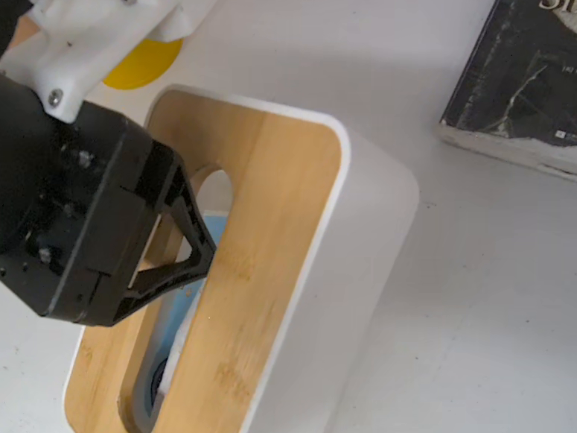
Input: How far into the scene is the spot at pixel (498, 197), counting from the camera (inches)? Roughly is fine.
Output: 14
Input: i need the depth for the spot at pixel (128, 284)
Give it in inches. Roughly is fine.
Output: 7
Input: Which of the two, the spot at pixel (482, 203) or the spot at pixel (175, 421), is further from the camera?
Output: spot at pixel (482, 203)
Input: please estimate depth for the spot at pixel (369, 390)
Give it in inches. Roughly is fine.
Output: 13
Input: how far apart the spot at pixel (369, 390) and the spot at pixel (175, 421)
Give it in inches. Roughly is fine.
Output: 6
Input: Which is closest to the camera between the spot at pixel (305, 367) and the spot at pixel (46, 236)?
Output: spot at pixel (46, 236)
